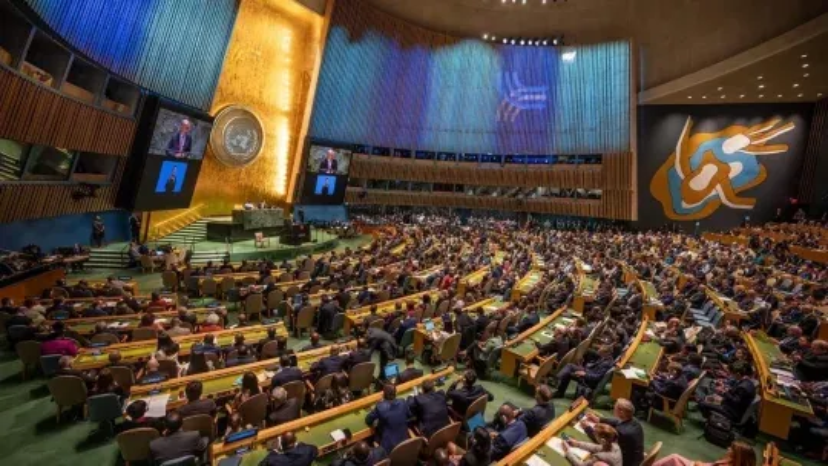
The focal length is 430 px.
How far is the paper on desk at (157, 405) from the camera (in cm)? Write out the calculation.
Edge pixels: (140, 399), (169, 399)
Actual size ≈ 33.1 cm
Size in the image = 169 - 140 = 29 px
Depth = focal length * actual size / size in the image = 430 * 33.1 / 29 = 490.8 cm
